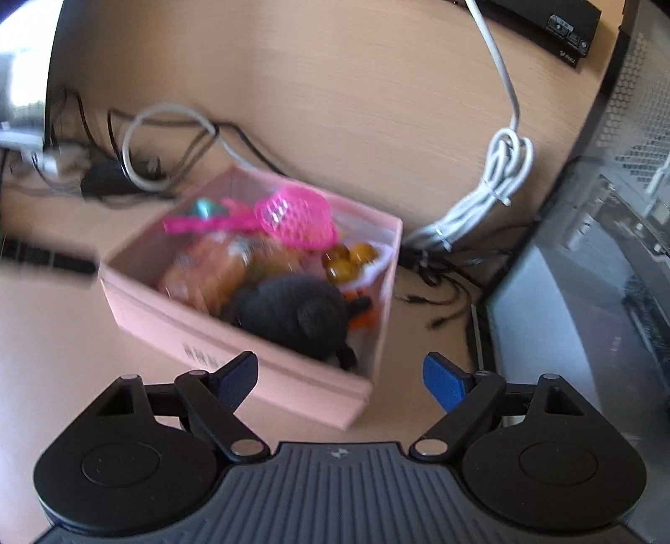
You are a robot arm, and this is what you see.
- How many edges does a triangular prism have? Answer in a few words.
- Nine edges
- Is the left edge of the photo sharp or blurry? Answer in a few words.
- Somewhat blurry
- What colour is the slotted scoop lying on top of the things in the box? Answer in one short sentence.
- The slotted scoop is bright pink.
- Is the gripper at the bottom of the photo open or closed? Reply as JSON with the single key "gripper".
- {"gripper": "open"}
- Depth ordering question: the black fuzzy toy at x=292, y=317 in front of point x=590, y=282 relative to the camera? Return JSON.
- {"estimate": true}
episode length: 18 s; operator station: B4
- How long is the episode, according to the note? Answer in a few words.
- 18 s
